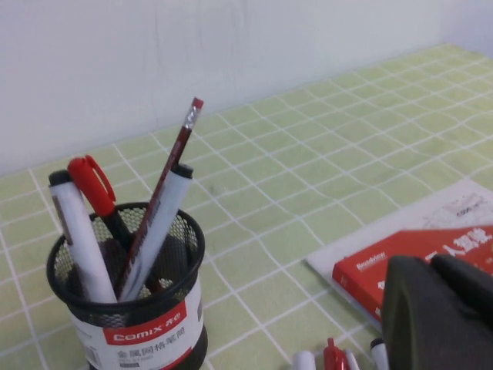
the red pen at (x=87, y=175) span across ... 0.016 m
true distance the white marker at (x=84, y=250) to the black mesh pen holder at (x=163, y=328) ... 0.066 m
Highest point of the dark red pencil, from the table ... 0.159 m
